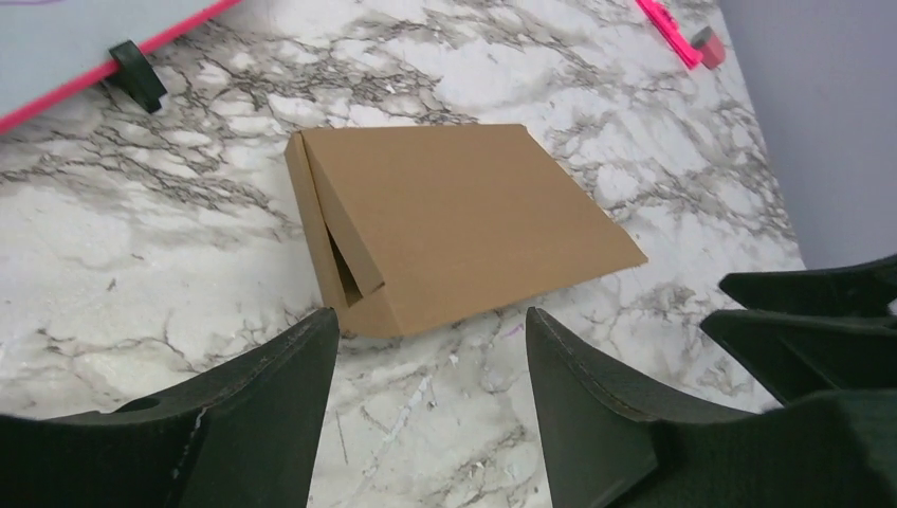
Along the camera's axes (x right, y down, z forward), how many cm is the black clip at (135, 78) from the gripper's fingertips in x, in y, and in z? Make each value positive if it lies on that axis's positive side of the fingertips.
-16.9, -11.9, 10.3

